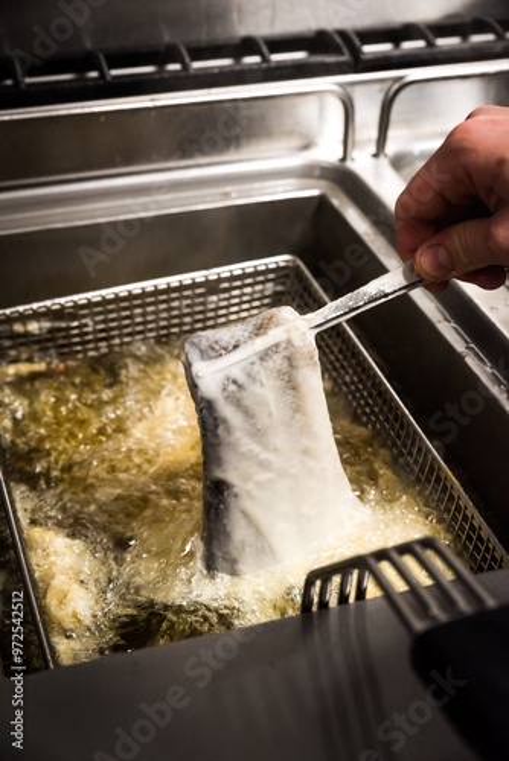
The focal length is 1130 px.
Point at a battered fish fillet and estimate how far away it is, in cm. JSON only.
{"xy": [265, 445], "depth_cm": 77.8}
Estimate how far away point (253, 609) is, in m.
0.79
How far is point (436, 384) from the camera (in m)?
0.91
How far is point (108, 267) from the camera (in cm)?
103.6
